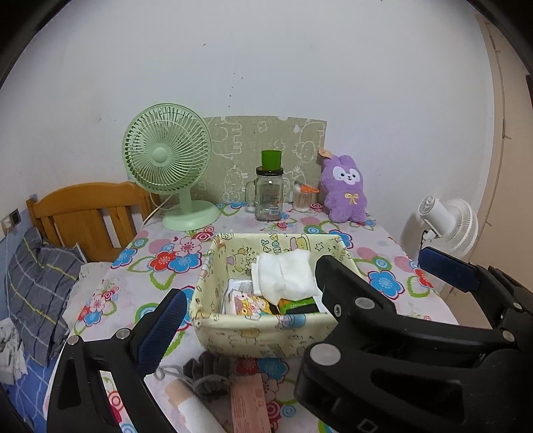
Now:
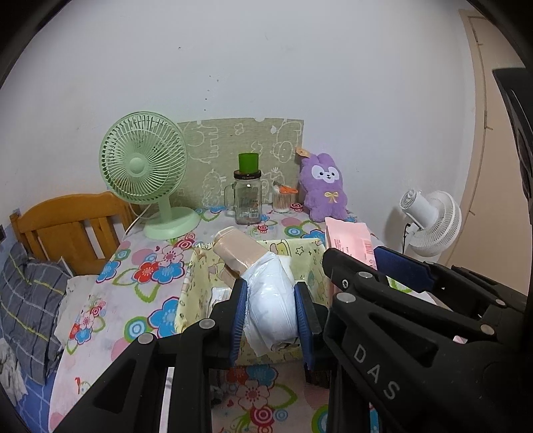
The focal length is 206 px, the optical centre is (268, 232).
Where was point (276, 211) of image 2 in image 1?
[296, 209]
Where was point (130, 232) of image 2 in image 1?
[148, 222]
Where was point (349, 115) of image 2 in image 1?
[371, 118]
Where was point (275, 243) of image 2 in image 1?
[296, 238]
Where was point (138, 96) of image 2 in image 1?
[163, 90]
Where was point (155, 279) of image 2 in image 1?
[171, 268]
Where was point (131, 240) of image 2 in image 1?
[149, 230]
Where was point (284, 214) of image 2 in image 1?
[304, 213]
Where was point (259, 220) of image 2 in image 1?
[279, 218]
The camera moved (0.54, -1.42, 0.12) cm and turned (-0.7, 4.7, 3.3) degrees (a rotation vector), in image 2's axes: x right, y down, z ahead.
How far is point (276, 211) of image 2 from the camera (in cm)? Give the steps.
In image 1: (296, 209)
Lens distortion: small
With the camera's turn undone = (296, 209) rotated by (0.7, -4.7, -3.3) degrees = (278, 206)
Parallax in y = 206 - 211 = -5 px, too small to triangulate
Depth by eye: about 63.1 cm
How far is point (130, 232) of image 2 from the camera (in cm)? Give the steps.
In image 1: (148, 222)
Lens distortion: too large to triangulate
Depth by eye: about 50.8 cm
